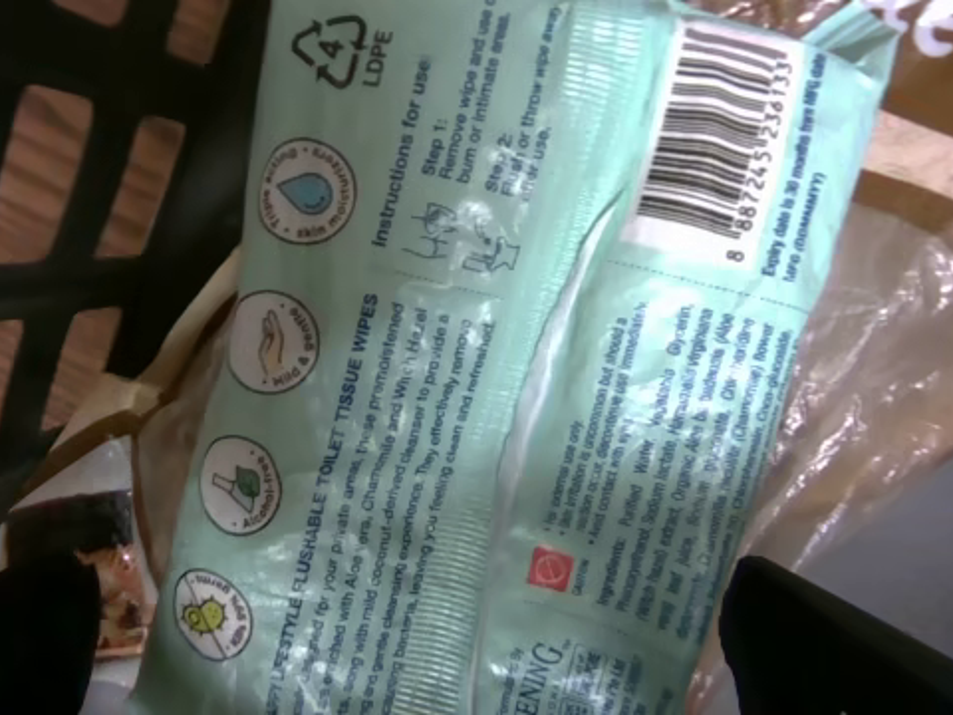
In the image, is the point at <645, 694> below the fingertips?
Yes.
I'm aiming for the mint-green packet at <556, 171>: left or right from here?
Right.
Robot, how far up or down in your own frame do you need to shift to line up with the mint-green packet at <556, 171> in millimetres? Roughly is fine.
Up: 59 mm.
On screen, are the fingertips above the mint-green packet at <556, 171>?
No.
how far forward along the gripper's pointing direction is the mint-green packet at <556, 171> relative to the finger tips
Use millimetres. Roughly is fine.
6 mm.
